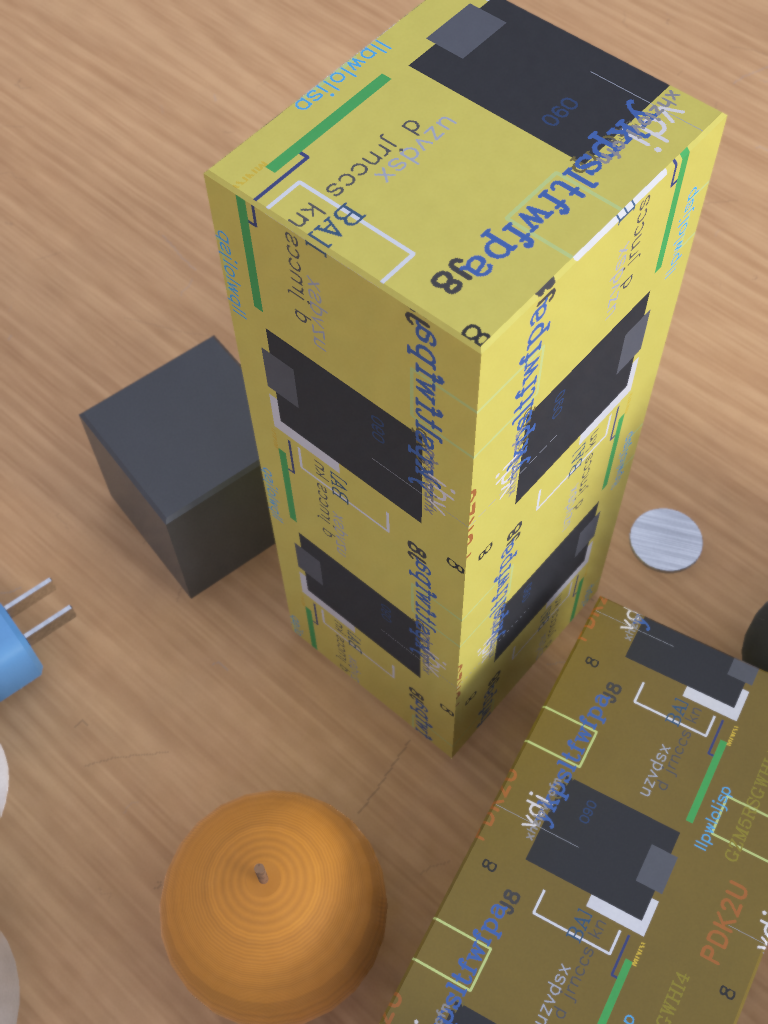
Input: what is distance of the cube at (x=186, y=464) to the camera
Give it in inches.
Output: 15.1 inches.
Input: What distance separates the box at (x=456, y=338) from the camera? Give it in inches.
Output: About 8.5 inches from the camera.
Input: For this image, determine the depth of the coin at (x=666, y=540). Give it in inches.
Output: The camera is 16.6 inches from the coin at (x=666, y=540).
